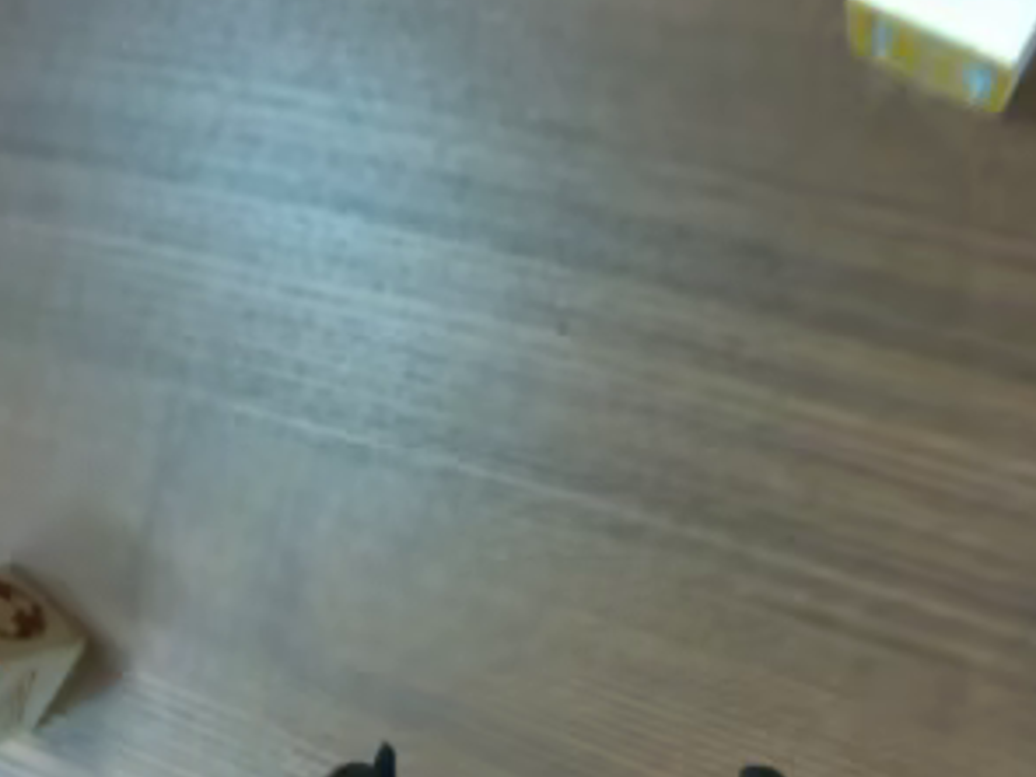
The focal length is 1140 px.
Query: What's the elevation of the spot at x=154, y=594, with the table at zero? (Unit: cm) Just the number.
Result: 0.0
